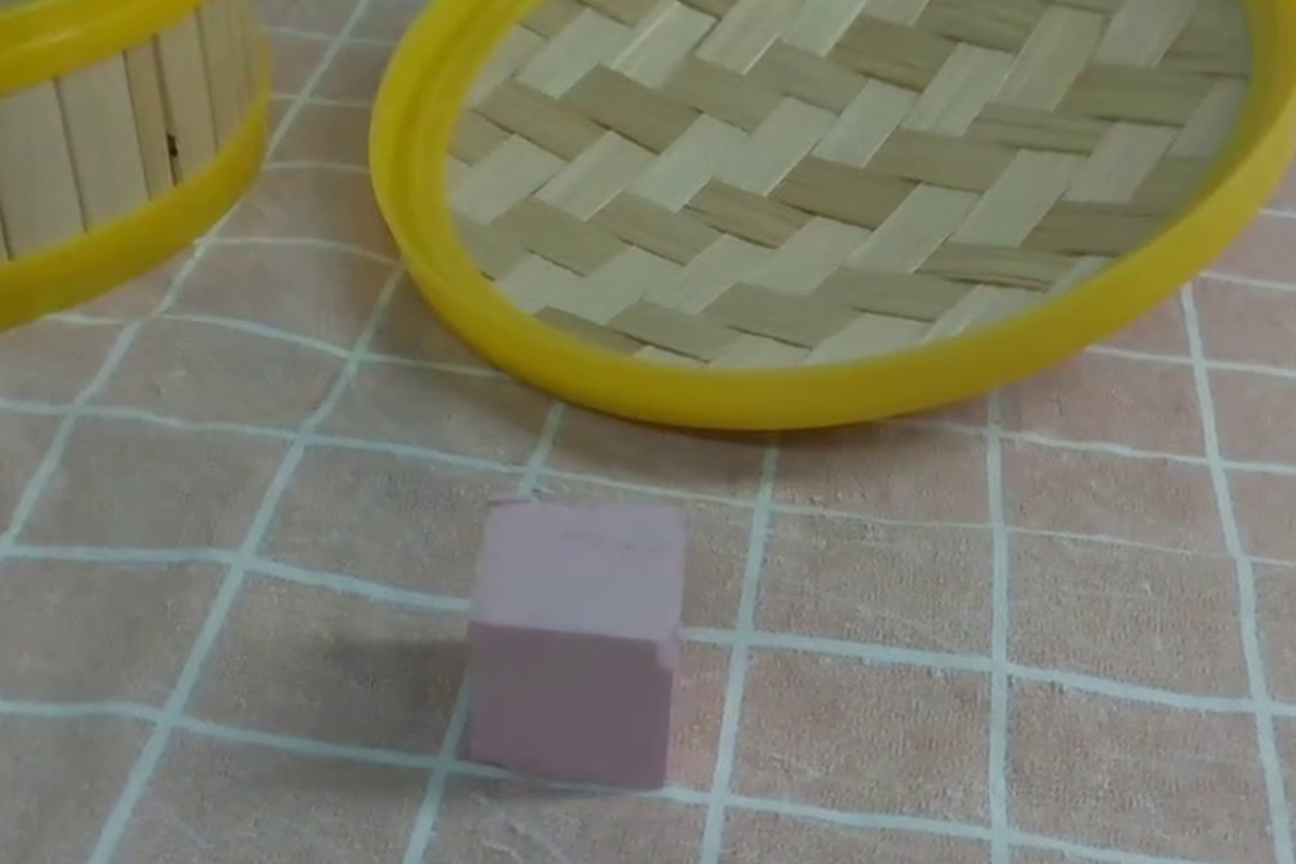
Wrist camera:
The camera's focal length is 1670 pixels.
Prompt: how big is the pink cube located at column 580, row 560 lengthwise
(Unit: cm) Digits only.
Response: 4.6

